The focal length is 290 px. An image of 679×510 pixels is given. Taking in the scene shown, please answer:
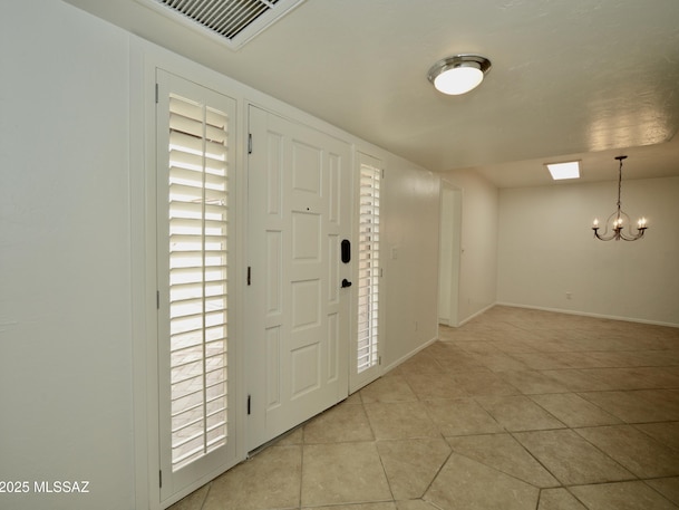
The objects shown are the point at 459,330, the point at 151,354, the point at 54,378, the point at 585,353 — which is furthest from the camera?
the point at 459,330

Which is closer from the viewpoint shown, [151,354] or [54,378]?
[54,378]

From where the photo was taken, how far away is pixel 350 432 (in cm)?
212

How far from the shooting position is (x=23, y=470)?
43.0 inches

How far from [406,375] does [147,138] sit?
2.99 m

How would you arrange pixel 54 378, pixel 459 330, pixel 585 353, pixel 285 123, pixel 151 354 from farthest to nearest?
pixel 459 330 > pixel 585 353 > pixel 285 123 > pixel 151 354 > pixel 54 378

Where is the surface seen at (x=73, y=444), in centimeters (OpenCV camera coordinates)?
(-110, 78, 120)

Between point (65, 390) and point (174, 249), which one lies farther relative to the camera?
point (174, 249)

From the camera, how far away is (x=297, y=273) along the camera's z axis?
6.79 feet

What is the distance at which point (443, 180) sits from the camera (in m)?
4.08

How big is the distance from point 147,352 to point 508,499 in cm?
205

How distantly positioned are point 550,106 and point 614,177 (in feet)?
15.6

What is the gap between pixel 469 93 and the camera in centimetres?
177

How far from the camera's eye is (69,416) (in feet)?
3.89

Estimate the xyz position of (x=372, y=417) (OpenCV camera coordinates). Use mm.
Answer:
(271, 1313, 2307)

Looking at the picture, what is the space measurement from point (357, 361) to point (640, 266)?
5878mm

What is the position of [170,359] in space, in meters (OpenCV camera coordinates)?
(-0.85, 0.53, 1.46)

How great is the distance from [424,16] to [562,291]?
6527 mm

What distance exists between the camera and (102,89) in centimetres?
124

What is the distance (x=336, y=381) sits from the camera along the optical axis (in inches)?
96.3

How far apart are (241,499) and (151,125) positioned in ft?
6.43

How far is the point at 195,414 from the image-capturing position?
1832 millimetres
